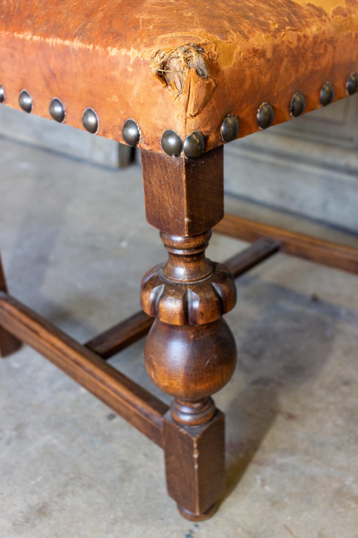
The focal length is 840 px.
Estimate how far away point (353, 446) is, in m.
1.067
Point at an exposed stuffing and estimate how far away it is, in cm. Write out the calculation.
Pixel: (179, 65)
Endpoints: (154, 73), (202, 57)
Span in pixels = sqrt((202 - 154)**2 + (73 - 57)**2) = 51 px
Physical span ~ 4.4 cm
Depth = focal length * physical span / span in pixels = 840 * 4.4 / 51 = 72.5 cm
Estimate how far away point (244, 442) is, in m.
1.082
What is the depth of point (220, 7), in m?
0.790
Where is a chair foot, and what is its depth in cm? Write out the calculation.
Pixel: (200, 516)
Endpoints: (180, 514), (216, 510)
Span in pixels = sqrt((216 - 180)**2 + (514 - 510)**2) = 36 px
Physical span ~ 4.1 cm
Depth = focal length * physical span / span in pixels = 840 * 4.1 / 36 = 95.7 cm
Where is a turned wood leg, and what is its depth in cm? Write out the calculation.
Pixel: (189, 326)
Endpoints: (181, 159), (197, 519)
Span in pixels = sqrt((197 - 181)**2 + (519 - 159)**2) = 360 px
Physical span ~ 37.2 cm
Depth = focal length * physical span / span in pixels = 840 * 37.2 / 360 = 86.8 cm
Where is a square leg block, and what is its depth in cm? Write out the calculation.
Pixel: (195, 462)
Endpoints: (194, 426), (196, 515)
Span in pixels = sqrt((196 - 194)**2 + (515 - 426)**2) = 89 px
Physical span ~ 9.8 cm
Depth = focal length * physical span / span in pixels = 840 * 9.8 / 89 = 92.5 cm
